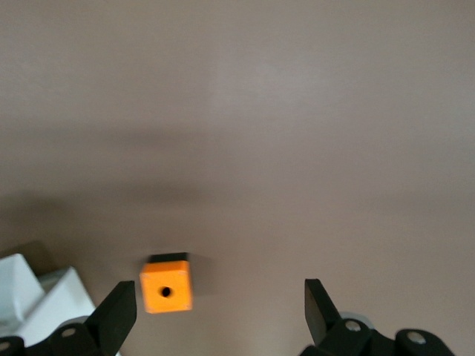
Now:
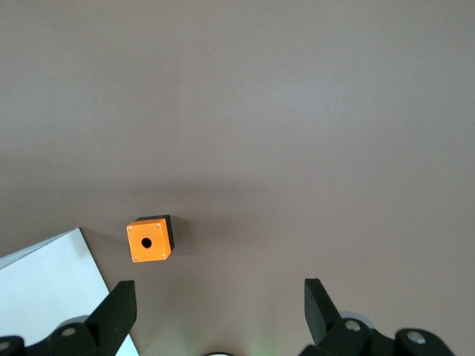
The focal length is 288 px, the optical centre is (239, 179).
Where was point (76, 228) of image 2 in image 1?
[71, 269]
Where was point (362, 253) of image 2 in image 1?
[391, 290]
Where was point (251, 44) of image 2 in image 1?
[301, 60]
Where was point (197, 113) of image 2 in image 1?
[228, 137]
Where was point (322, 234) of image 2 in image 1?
[354, 273]
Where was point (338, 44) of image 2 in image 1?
[398, 69]
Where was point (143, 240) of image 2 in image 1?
[162, 289]
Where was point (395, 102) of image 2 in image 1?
[447, 139]
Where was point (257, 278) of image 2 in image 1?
[282, 317]
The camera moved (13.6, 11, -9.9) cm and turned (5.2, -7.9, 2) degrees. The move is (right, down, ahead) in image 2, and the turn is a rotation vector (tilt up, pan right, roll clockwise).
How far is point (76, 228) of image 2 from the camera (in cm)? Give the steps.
In image 1: (71, 269)
Lens distortion: small
With the camera's turn undone = (71, 269) rotated by (-5.2, 7.9, -2) degrees = (120, 296)
Parallax in y = 296 - 228 = 68 px
Pixels from centre = 296 - 179 = 117 px
Depth = (focal length · move down - pixels from centre · move ahead) / parallax = (288 · 11 - 117 · (-9.9)) / 68 = (3168 - (-1158.3)) / 68 = 4326.3 / 68 = 63.6 cm
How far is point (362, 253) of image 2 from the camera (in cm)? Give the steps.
In image 1: (391, 290)
Lens distortion: small
With the camera's turn undone = (391, 290) rotated by (-5.2, 7.9, -2) degrees = (459, 326)
Parallax in x = 459 - 362 = 97 px
Pixels from centre = 459 - 239 = 220 px
Depth = (focal length · move right - pixels from centre · move ahead) / parallax = (288 · 13.6 - 220 · (-9.9)) / 97 = (3916.8 - (-2178)) / 97 = 6094.8 / 97 = 62.8 cm
